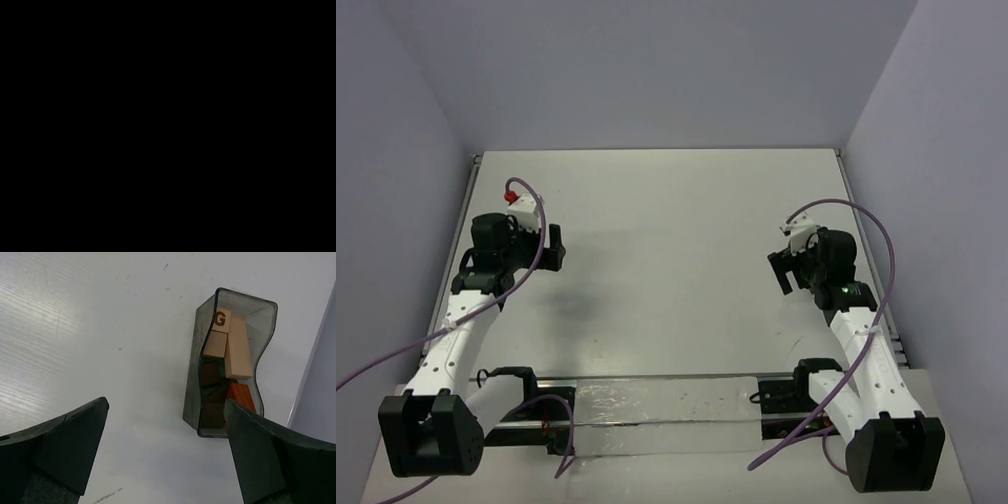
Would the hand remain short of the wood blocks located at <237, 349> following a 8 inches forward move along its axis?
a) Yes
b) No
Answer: b
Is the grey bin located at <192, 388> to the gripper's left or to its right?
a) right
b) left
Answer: a
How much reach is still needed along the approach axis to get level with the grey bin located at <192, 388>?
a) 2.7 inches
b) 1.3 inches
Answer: a
